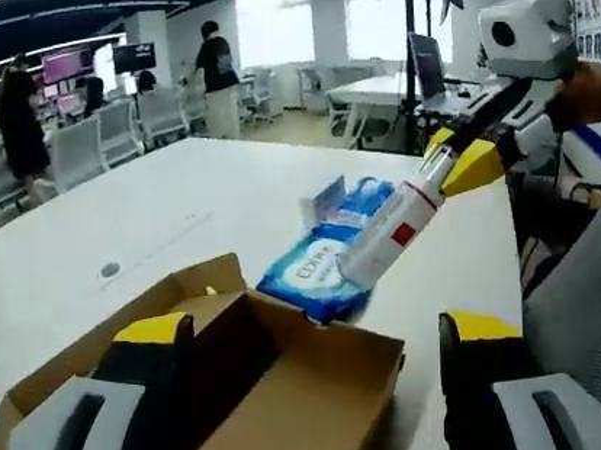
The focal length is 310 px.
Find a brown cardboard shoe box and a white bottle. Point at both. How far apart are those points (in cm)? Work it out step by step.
Brown cardboard shoe box: at (289, 394), depth ~ 24.3 cm
White bottle: at (410, 209), depth ~ 20.1 cm
Difference across the image ~ 20.7 cm
Depth difference = 24.3 - 20.1 = 4.2 cm
Straight-line distance = sqrt(difference across the image**2 + depth difference**2) = sqrt(20.7**2 + 4.2**2) = 21.1 cm
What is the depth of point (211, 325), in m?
0.229
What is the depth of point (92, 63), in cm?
249.1
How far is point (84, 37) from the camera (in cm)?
489.4
